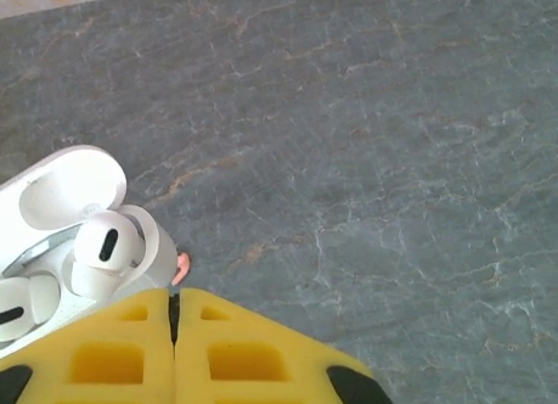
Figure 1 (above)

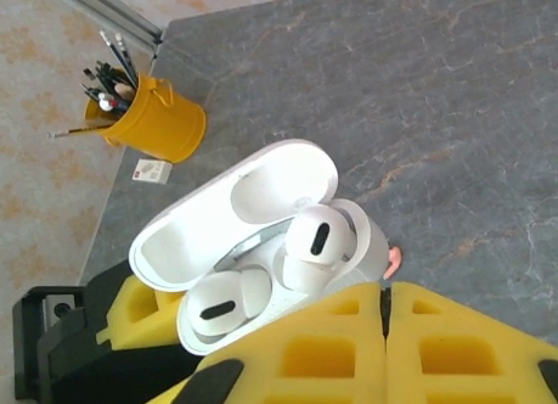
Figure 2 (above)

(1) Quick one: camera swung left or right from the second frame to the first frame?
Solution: right
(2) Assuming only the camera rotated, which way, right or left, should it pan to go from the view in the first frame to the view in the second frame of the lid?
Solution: left
